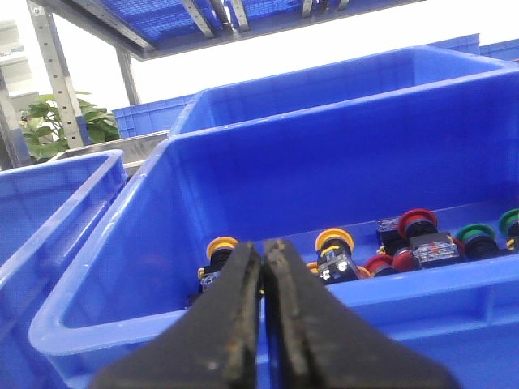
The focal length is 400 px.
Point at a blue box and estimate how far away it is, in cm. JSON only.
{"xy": [395, 72], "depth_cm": 75.5}
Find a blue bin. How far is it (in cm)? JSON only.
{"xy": [353, 162], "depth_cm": 47.9}
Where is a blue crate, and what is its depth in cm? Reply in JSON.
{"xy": [53, 203], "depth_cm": 49.9}
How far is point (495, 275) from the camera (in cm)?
16.9
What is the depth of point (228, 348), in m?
0.062
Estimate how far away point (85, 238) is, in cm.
34.0
